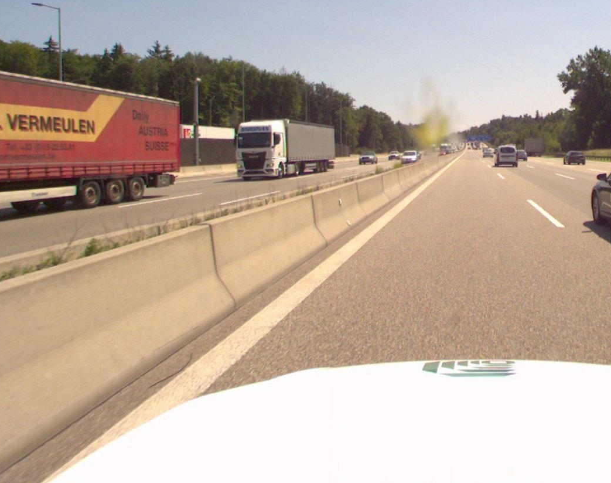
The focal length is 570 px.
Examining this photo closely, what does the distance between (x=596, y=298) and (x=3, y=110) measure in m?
16.9

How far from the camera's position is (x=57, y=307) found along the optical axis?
4.00m

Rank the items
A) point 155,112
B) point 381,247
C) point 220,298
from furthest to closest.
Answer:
point 155,112 > point 381,247 > point 220,298

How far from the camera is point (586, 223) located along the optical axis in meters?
10.5

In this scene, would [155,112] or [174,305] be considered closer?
[174,305]

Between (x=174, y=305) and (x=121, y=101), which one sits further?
(x=121, y=101)

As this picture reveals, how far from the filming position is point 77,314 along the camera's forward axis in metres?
4.19

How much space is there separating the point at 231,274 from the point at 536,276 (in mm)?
3348

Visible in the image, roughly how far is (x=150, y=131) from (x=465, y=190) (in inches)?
501

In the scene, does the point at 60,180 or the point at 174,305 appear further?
the point at 60,180

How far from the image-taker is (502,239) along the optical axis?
904cm

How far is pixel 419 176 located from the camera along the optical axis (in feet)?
82.7

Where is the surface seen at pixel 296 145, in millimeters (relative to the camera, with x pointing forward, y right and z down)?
(41404, -410, -6663)

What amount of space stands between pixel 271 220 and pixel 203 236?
179 centimetres

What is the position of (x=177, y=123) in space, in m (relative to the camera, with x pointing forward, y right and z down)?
(26.33, -5.18, -5.08)

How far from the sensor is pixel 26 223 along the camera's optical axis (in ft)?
57.7

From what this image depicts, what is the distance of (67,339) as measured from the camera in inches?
160

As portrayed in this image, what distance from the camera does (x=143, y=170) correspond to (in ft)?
79.0

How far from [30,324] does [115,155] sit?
19.7 metres

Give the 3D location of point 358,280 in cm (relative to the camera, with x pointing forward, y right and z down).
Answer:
(676, 66, 44)

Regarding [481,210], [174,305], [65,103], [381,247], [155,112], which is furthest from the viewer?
[155,112]

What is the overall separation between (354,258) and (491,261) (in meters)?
1.90

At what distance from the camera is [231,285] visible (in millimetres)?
6015
